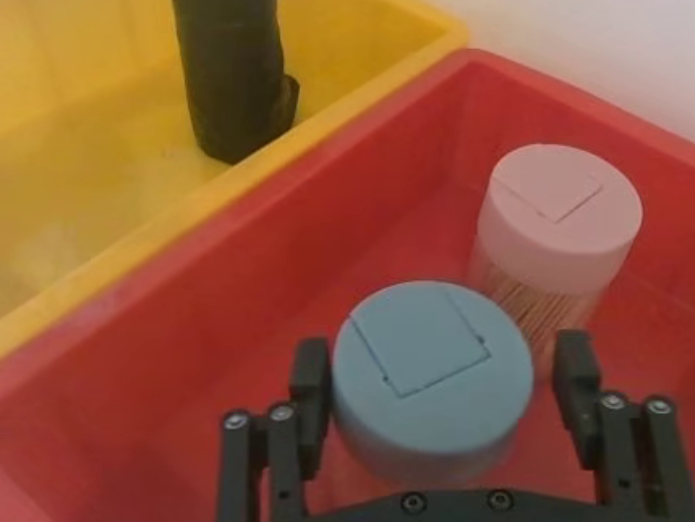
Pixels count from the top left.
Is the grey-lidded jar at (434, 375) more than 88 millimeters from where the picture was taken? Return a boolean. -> True
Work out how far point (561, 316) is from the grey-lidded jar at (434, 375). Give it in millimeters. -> 66 millimeters.
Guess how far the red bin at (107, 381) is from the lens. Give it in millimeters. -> 191 millimeters.
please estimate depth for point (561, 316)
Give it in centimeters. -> 20.3 centimeters.
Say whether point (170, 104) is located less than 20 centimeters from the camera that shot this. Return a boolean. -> False
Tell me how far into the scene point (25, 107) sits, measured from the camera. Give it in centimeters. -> 32.7 centimeters.
